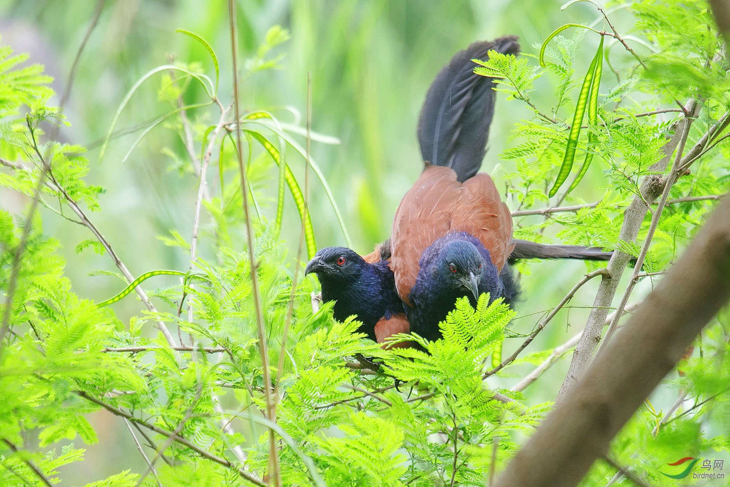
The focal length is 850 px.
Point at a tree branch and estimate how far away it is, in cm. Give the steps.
Location: (623, 257)
Opposite edges: (559, 399), (690, 99)
Size in pixels = sqrt((690 - 559)^2 + (399 - 99)^2) = 327 px
True size: about 32.9 cm
Depth = focal length * true size / size in pixels = 850 * 32.9 / 327 = 85.5 cm
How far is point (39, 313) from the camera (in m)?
0.79
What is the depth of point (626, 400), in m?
0.53
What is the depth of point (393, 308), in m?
1.17
